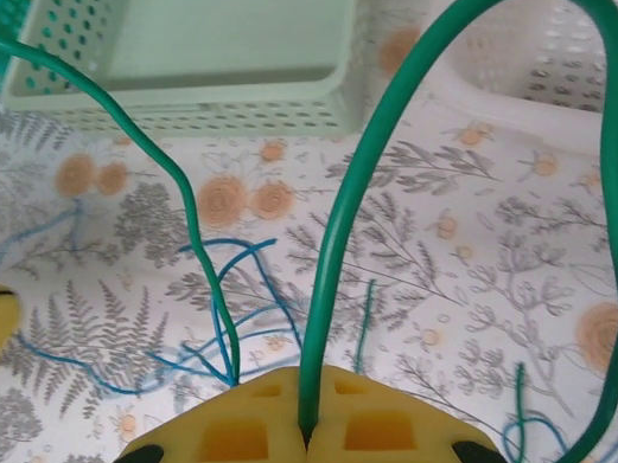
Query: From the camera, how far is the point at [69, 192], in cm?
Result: 38.8
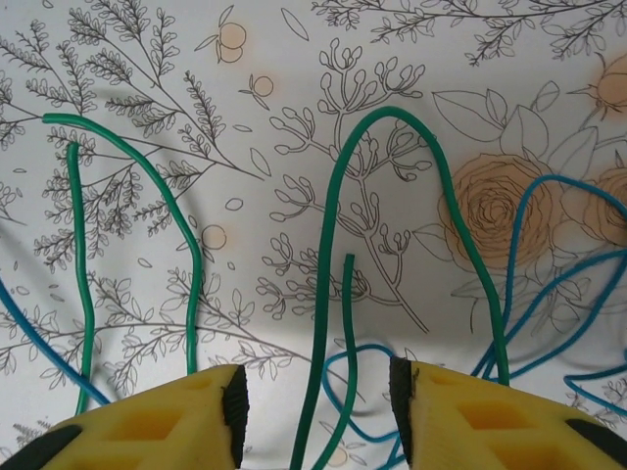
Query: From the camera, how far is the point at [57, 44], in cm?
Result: 13.6
